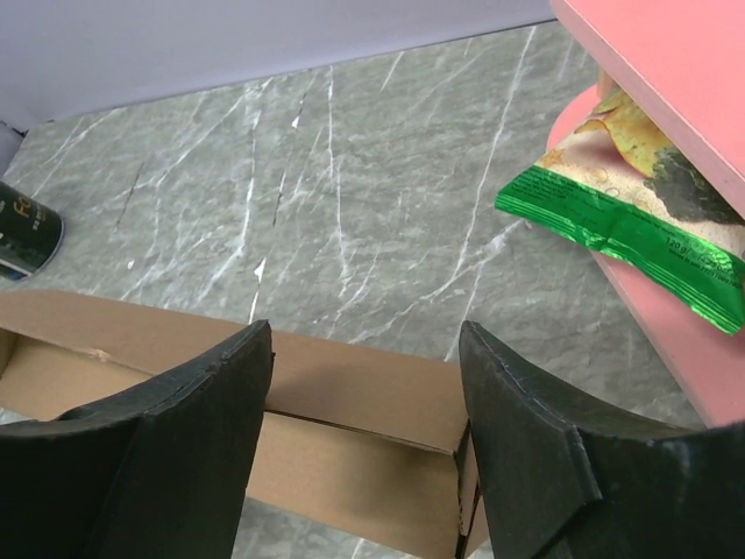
On which side should I place a label so it sits over the green snack bag at (614,189), right or left?

right

Compared with the right side of the image, does the left side show less or more of the green snack bag at (614,189)?

less

